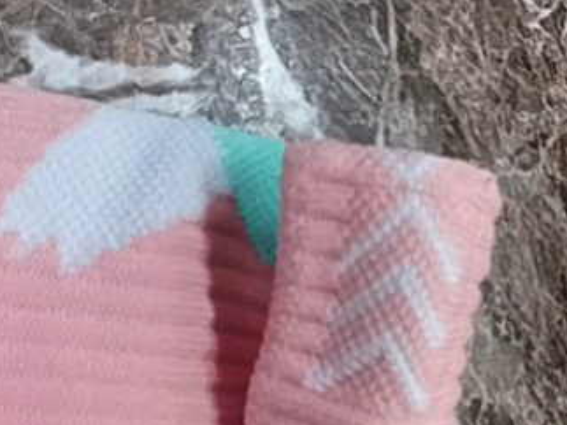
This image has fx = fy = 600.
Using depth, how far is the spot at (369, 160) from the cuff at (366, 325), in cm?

2.0 cm.

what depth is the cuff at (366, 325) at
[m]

0.073 m.

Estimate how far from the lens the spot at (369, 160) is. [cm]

7.4 cm.

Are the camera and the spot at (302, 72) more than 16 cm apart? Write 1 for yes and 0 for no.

0

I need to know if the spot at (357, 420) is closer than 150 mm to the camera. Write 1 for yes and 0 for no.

1

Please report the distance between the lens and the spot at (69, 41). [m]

0.093 m.

